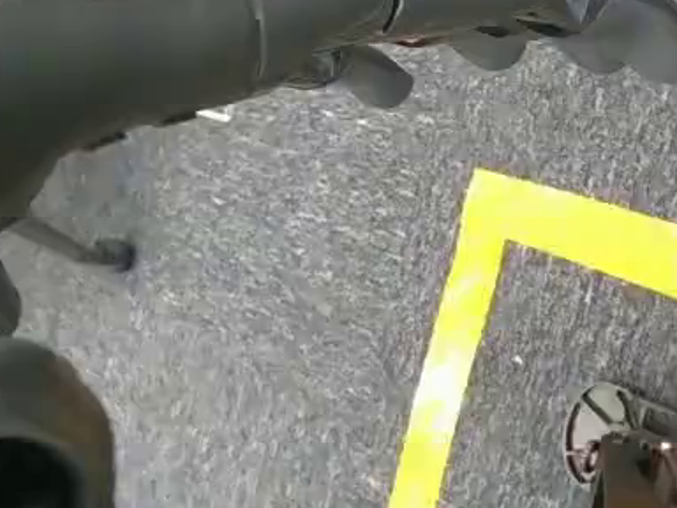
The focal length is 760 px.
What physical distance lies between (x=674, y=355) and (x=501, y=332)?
172mm

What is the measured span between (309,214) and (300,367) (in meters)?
0.177

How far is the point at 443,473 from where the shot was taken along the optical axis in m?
0.744

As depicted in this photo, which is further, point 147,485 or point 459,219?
point 147,485

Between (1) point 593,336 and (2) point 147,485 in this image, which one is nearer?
(1) point 593,336

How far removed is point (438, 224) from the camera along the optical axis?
75.4cm

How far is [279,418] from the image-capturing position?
926 millimetres

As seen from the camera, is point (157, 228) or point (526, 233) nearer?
point (526, 233)

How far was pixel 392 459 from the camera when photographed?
2.613 ft

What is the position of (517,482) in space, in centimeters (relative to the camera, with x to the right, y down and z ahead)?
(16.5, 21.3, 68.0)

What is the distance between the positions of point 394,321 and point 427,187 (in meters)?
0.144

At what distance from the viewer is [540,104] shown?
2.194 ft

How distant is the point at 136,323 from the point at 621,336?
29.30 inches

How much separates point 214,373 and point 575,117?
1.929 ft

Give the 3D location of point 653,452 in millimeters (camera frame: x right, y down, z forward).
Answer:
(236, 151, 533)

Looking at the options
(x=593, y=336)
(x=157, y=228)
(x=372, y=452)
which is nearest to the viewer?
(x=593, y=336)

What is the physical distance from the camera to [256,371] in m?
0.958

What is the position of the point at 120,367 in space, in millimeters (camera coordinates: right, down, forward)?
(-303, 165, 1175)

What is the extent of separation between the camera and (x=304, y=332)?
89.6 centimetres

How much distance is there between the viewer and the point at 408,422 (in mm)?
779

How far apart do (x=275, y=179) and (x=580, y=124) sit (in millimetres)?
407

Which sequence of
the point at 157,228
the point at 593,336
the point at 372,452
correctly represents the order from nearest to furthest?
the point at 593,336
the point at 372,452
the point at 157,228

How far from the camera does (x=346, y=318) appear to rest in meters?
0.848
